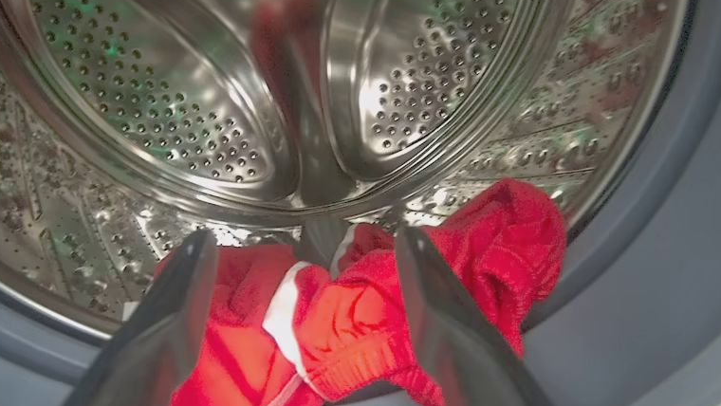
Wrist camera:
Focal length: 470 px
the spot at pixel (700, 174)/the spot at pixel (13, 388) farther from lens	the spot at pixel (13, 388)
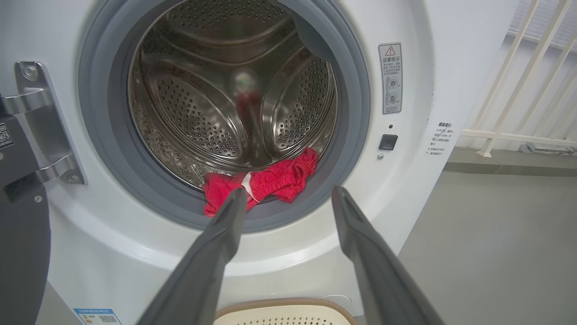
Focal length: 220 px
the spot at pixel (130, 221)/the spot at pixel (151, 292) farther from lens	the spot at pixel (151, 292)
